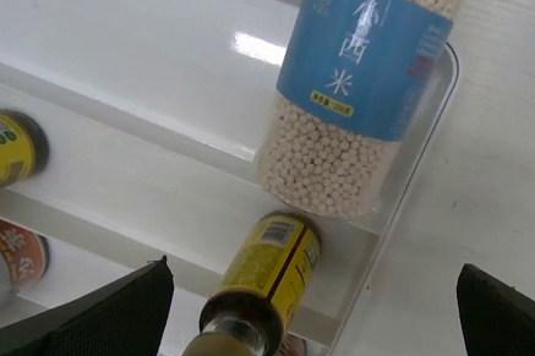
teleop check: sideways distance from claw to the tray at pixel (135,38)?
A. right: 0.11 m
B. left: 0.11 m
B.
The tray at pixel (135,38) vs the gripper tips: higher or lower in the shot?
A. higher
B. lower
A.
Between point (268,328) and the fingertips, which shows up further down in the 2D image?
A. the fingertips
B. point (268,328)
B.
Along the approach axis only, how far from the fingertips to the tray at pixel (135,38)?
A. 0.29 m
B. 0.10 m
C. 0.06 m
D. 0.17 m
D.
